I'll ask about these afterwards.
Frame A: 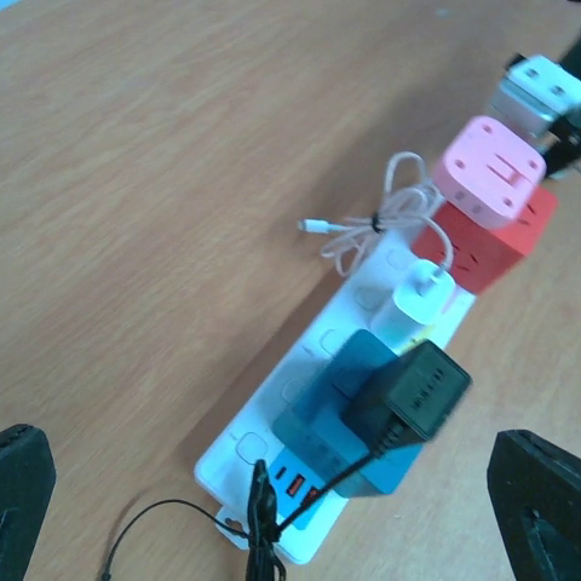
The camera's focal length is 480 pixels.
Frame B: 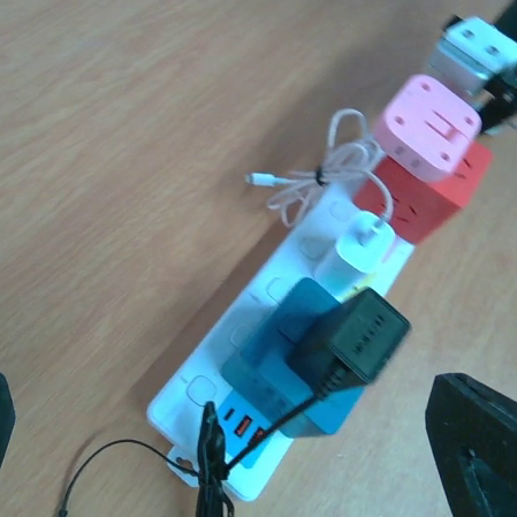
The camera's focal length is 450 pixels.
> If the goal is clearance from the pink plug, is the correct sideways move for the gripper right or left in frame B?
Left
